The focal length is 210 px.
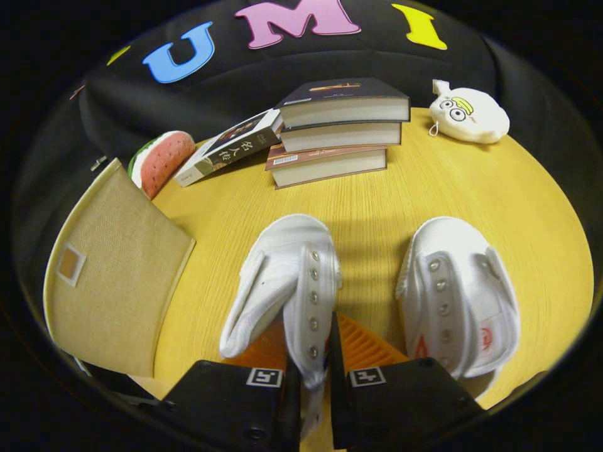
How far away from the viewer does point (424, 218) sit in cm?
20.5

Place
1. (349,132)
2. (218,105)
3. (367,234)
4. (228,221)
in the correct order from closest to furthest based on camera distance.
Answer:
(367,234)
(349,132)
(228,221)
(218,105)

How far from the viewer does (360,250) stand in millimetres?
203

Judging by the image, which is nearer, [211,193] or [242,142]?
[242,142]

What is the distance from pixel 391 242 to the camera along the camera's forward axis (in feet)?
0.65

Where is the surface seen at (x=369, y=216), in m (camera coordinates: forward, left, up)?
(0.230, -0.079, 0.013)

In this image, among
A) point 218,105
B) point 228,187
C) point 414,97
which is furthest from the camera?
point 218,105

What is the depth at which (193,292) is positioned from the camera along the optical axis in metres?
0.23

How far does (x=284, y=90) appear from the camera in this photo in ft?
1.75

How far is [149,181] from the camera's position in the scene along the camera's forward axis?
417 mm

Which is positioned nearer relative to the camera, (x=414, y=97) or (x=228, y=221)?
(x=228, y=221)

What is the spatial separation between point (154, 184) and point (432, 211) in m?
0.60

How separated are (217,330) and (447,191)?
1.114 feet

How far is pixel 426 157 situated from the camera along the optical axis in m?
0.28

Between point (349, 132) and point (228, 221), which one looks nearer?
point (349, 132)

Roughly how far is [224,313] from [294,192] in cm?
20.6

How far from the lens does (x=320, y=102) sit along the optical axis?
21.0 centimetres

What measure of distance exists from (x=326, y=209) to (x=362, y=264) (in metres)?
0.10

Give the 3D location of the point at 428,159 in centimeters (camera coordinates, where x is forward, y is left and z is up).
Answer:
(27.1, -20.1, 12.7)

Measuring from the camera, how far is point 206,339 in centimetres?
17.8

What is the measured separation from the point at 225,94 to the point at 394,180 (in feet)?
2.18

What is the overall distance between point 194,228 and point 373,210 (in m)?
0.27

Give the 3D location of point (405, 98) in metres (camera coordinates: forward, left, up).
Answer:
(0.181, -0.122, 0.183)
